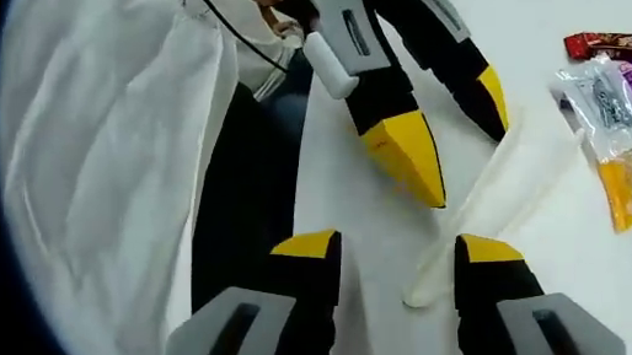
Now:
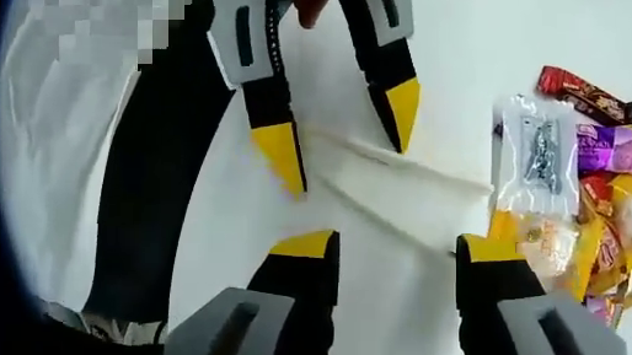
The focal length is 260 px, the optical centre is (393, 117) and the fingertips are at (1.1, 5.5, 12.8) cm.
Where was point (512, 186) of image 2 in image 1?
[600, 139]
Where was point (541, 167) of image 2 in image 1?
[613, 113]
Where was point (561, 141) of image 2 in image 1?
[615, 87]
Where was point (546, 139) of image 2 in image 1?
[603, 91]
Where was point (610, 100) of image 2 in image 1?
[626, 37]
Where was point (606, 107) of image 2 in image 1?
[627, 44]
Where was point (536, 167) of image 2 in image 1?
[609, 115]
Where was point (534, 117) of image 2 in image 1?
[584, 79]
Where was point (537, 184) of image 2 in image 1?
[618, 128]
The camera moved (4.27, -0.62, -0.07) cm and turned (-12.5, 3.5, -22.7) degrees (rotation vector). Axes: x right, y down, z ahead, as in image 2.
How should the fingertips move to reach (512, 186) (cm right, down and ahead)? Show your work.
Same point in image 1: (600, 139)
Lens distortion: too large to triangulate
Estimated depth ≈ 13.8 cm
Right of the camera ≈ 6.9 cm
Down from the camera ≈ 4.1 cm
From the fingertips = (right, down, depth) - fingertips = (6.9, 4.1, 13.8) - (1.1, 5.5, 12.8) = (5.8, -1.4, 1.0) cm
Would closing now pinch that exact spot? no
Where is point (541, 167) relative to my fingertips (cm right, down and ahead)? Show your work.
Same point in image 1: (613, 113)
Lens distortion: too large to triangulate
Estimated depth ≈ 13.9 cm
Right of the camera ≈ 9.0 cm
Down from the camera ≈ 3.1 cm
From the fingertips = (right, down, depth) - fingertips = (9.0, 3.1, 13.9) - (1.1, 5.5, 12.8) = (7.9, -2.4, 1.1) cm
Would closing now pinch that exact spot? no
